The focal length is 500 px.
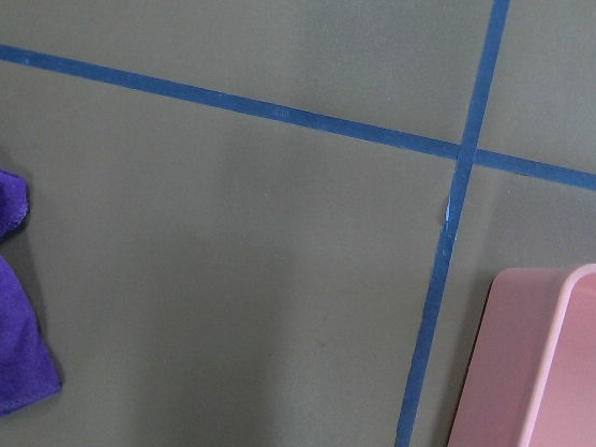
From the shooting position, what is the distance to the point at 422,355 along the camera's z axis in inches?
12.28

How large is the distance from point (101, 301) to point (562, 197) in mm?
299

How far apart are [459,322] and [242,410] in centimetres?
14.8

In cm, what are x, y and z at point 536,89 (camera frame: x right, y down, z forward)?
(15.0, -8.5, 31.1)

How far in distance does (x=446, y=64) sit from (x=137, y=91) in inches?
7.77

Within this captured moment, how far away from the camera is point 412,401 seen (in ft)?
1.025

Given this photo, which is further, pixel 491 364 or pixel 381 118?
pixel 381 118

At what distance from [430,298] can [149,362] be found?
183 millimetres

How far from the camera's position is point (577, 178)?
30.9 centimetres

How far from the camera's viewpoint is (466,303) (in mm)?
311

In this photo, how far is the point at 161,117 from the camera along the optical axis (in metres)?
0.318

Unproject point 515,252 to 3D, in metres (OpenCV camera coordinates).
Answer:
(0.136, 0.018, 0.310)

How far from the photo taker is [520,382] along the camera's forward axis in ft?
0.754

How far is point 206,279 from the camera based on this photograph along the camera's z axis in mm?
317

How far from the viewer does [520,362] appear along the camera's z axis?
236mm

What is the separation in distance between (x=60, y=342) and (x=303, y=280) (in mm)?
161

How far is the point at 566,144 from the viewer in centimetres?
31.0

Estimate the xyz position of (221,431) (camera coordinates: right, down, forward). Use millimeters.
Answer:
(-49, 132, 316)

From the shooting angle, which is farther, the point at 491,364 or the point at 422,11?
the point at 422,11

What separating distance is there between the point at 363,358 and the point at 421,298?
5.3 cm
